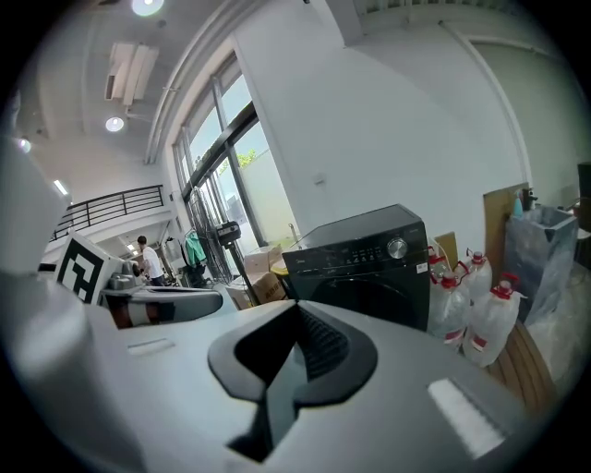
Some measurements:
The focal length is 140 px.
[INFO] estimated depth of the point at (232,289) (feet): 4.7
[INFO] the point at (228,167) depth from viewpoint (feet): 7.2
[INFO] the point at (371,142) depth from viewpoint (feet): 3.0
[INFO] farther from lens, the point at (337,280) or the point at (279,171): point at (279,171)
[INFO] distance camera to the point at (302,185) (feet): 4.3
